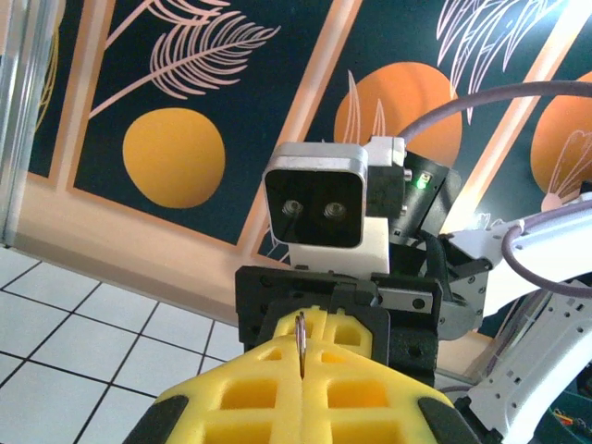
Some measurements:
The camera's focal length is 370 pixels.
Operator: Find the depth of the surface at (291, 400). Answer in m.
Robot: 0.063
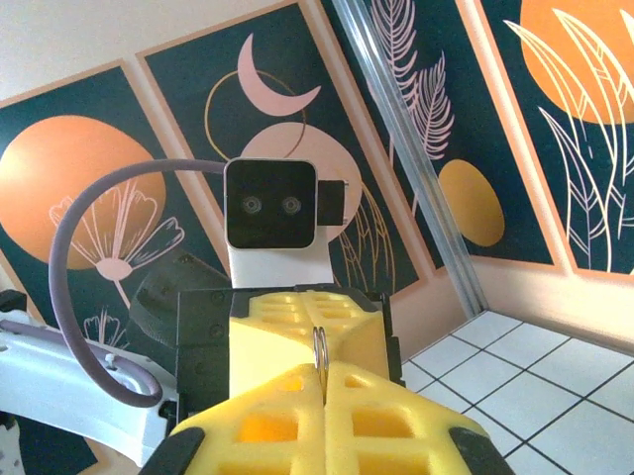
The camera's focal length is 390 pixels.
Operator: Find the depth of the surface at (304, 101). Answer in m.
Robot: 0.761
